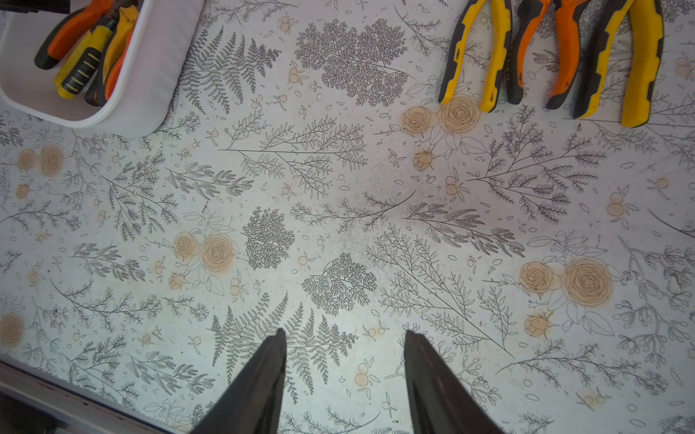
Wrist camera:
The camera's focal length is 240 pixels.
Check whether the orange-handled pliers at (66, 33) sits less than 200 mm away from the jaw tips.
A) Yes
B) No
B) No
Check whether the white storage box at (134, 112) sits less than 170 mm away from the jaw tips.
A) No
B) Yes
A) No
